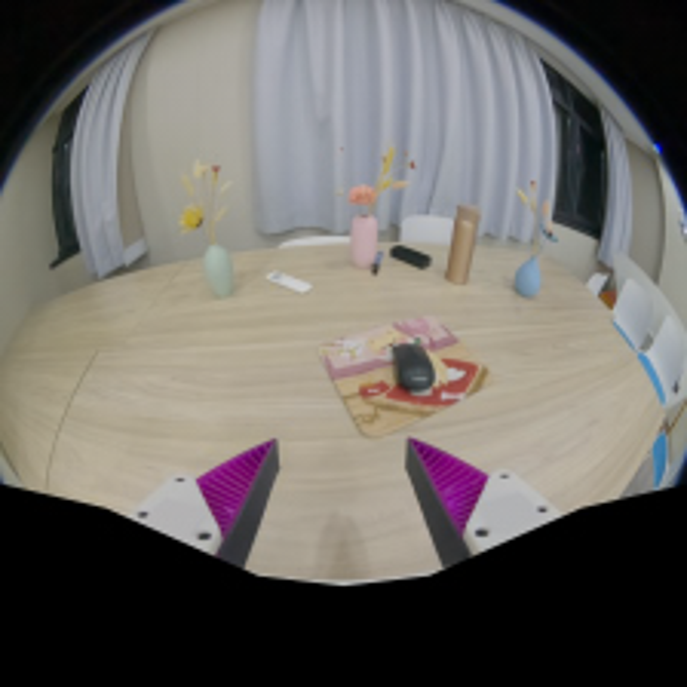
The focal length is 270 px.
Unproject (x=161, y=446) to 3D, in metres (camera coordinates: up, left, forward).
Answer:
(-0.153, 0.270, 0.304)

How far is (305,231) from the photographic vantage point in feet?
4.067

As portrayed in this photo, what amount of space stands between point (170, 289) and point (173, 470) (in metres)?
0.576

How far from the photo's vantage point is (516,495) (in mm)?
75

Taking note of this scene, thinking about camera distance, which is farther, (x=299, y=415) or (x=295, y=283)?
(x=295, y=283)

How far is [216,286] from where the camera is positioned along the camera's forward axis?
576mm

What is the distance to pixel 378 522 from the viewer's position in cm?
25.0

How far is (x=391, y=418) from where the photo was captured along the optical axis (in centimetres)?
35.7

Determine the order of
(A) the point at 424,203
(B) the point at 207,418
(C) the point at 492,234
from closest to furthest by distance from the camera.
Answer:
(B) the point at 207,418 → (A) the point at 424,203 → (C) the point at 492,234

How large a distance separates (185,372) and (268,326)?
18.8 centimetres

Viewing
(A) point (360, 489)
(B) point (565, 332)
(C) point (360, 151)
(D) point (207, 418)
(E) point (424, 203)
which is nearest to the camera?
(A) point (360, 489)

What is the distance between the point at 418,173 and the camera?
102.7cm

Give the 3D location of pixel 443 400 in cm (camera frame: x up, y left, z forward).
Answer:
(-8.7, -15.0, 38.0)

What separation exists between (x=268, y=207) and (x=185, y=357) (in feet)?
2.858

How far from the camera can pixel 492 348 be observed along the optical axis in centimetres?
47.3

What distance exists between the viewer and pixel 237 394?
1.278 feet

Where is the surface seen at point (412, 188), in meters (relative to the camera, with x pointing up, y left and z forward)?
(0.710, -0.316, 1.065)

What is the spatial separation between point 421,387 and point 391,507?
0.591 ft

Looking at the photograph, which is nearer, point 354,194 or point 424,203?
point 354,194

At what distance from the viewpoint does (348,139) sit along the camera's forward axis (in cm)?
86.1

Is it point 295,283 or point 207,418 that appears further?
point 295,283

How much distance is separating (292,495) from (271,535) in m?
0.059

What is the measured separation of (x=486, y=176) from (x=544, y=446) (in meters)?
1.269
